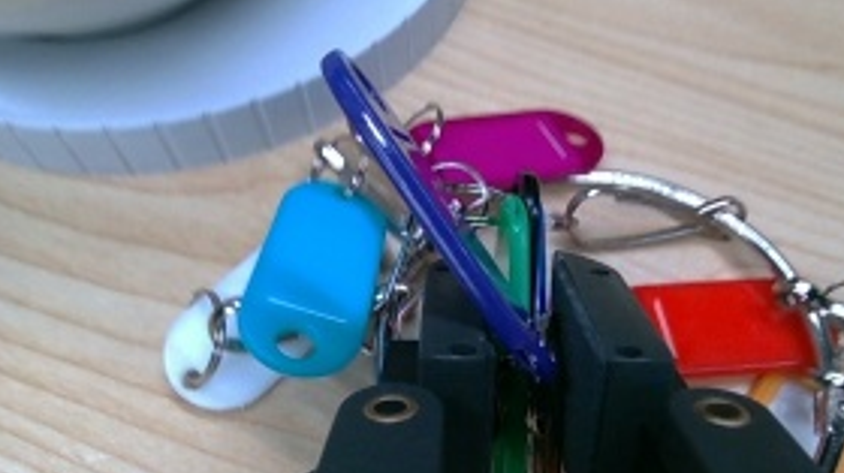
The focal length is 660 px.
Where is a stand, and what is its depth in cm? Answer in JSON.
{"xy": [278, 91], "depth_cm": 13.9}
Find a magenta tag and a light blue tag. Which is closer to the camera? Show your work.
Magenta tag: at (510, 143), depth ≈ 13.1 cm
Light blue tag: at (311, 278), depth ≈ 9.5 cm
Depths: 9.5 < 13.1
Closer: light blue tag
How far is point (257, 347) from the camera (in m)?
0.104
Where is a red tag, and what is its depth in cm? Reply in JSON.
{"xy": [712, 323], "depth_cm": 12.1}
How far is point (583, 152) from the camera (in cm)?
14.3
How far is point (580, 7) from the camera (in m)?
0.175
